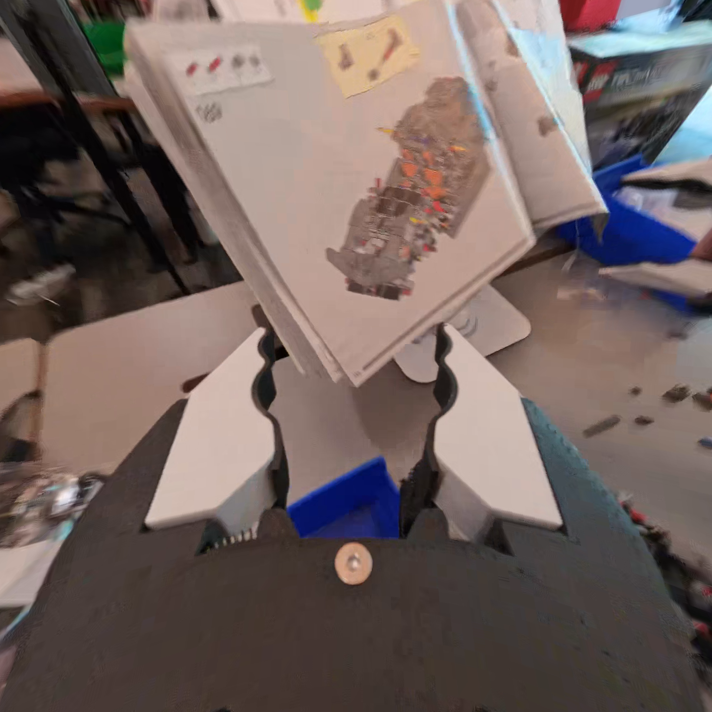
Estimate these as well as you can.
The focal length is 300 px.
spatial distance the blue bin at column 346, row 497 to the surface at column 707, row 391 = 52 centimeters
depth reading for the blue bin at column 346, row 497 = 27 centimeters
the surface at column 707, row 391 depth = 41 centimeters
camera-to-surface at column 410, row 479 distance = 31 centimeters
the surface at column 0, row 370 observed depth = 38 centimeters
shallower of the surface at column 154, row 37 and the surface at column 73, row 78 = the surface at column 154, row 37
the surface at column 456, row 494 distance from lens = 7 centimeters
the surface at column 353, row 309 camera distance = 20 centimeters
